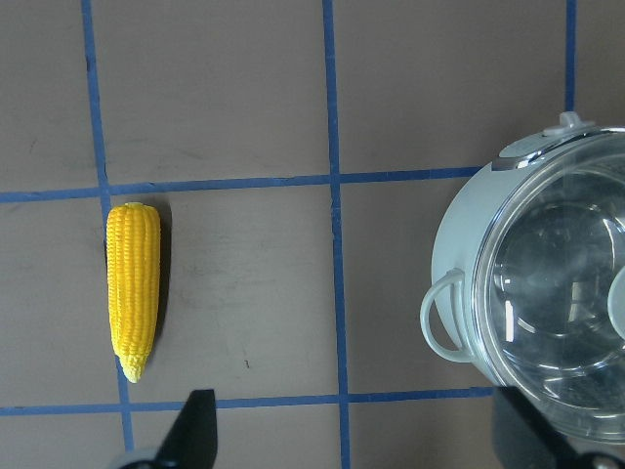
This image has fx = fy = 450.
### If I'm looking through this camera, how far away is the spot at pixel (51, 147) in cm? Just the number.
46.5

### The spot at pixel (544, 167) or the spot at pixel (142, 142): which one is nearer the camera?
spot at pixel (544, 167)

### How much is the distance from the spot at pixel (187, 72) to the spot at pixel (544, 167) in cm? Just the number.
34.2

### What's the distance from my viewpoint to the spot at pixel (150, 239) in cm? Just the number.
43.8

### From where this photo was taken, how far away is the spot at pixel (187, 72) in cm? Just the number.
45.5

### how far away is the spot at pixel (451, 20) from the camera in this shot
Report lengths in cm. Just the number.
44.8

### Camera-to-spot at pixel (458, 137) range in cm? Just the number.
46.0

